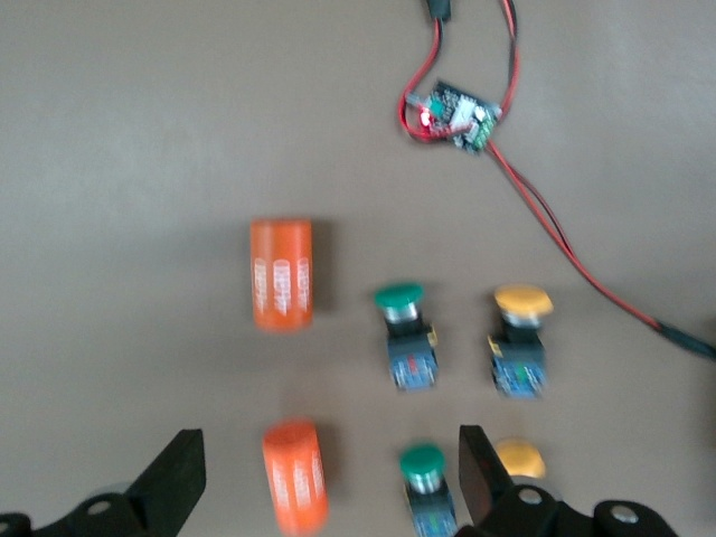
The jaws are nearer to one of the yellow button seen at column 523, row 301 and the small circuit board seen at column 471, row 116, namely the yellow button.
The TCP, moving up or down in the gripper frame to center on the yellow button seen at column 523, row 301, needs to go 0.028 meters up.
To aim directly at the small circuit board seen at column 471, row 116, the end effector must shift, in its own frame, up.
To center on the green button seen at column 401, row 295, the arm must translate right.
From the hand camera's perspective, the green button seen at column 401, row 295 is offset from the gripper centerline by 0.032 meters up.
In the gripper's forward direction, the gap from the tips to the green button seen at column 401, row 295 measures 0.161 meters.
